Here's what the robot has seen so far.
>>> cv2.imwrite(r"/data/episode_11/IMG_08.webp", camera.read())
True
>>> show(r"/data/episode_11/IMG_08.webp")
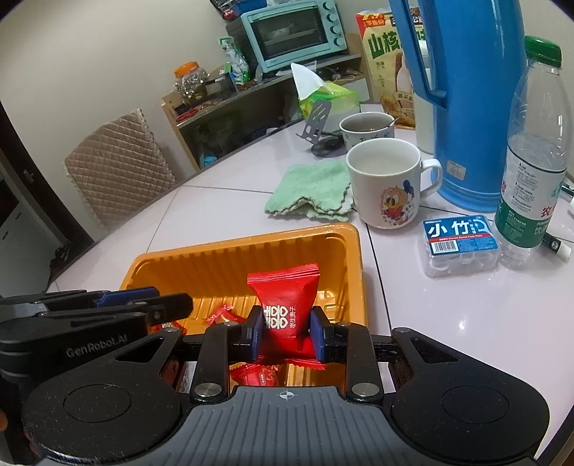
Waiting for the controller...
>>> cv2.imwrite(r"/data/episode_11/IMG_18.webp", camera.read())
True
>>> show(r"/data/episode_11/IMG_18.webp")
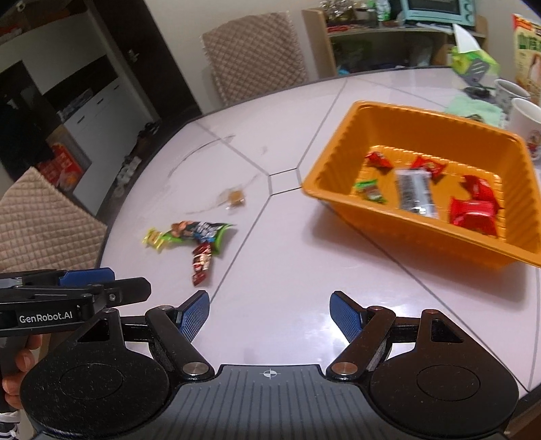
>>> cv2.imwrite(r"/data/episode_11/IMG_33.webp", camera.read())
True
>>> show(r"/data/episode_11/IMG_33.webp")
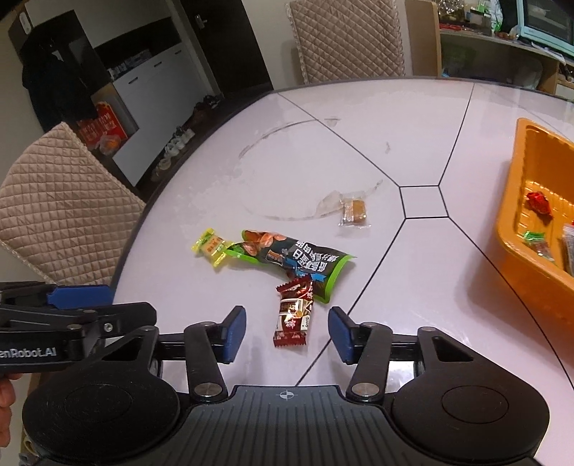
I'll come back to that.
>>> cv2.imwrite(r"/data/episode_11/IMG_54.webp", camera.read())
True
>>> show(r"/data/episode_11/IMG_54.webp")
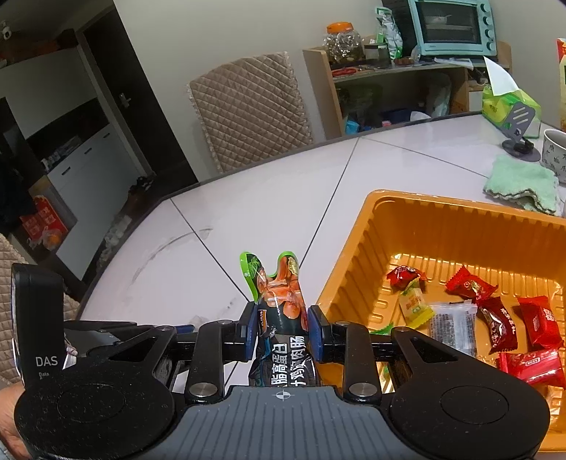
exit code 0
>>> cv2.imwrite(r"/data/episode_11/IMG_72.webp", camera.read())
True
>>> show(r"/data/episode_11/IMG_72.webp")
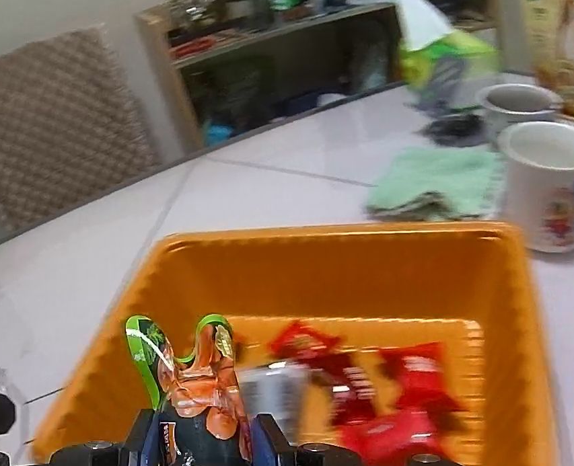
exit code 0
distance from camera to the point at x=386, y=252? The estimated depth of the point at x=386, y=252 from the camera is 0.340 m.
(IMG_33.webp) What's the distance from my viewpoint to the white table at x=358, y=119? The camera sees the white table at x=358, y=119 at a depth of 0.359 m.
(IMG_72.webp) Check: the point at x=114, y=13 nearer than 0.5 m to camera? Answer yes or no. No.
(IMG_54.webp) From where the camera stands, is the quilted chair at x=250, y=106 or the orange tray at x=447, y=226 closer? For the quilted chair at x=250, y=106 versus the orange tray at x=447, y=226, closer to the camera is the orange tray.
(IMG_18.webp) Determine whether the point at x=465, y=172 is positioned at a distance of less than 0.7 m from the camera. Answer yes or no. Yes.
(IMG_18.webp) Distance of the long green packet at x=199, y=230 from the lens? Along the camera's viewing axis, the long green packet at x=199, y=230 is 0.328 m out.
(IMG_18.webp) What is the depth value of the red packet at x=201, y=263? Along the camera's viewing axis, the red packet at x=201, y=263 is 0.297 m out.
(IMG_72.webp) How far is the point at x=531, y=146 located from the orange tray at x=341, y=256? As the crow flies, the point at x=531, y=146 to the orange tray at x=341, y=256 is 0.197 m.
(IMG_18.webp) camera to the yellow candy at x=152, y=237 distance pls The range from the camera to the yellow candy at x=152, y=237 is 0.366 m.
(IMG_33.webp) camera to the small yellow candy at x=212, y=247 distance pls The distance from the camera to the small yellow candy at x=212, y=247 is 0.261 m.
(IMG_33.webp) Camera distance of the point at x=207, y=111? The point at x=207, y=111 is at a depth of 2.408 m.
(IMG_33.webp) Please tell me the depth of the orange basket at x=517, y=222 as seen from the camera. Relative to the camera, the orange basket at x=517, y=222 sits at a depth of 0.143 m.
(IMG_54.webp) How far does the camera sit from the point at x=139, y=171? The distance between the lens and the point at x=139, y=171 is 2.830 m.
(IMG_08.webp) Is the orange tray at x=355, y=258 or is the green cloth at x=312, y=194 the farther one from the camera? Between the orange tray at x=355, y=258 and the green cloth at x=312, y=194, the more distant from the lens is the green cloth.
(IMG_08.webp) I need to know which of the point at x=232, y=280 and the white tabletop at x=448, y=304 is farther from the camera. In terms of distance to the camera, between the point at x=232, y=280 and the white tabletop at x=448, y=304 the larger belongs to the point at x=232, y=280.
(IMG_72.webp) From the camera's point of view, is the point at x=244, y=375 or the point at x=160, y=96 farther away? Checking the point at x=160, y=96 against the point at x=244, y=375, the farther from the camera turns out to be the point at x=160, y=96.
